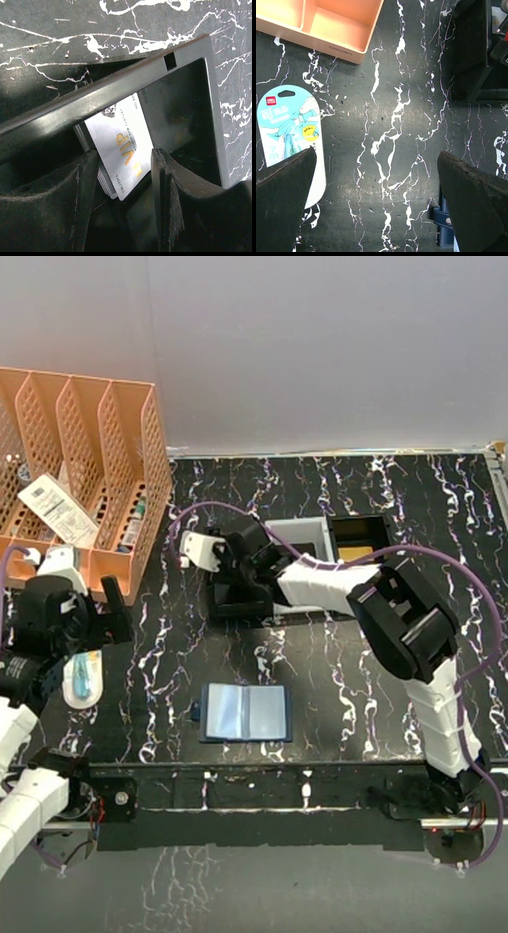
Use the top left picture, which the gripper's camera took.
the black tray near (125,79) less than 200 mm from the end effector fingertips yes
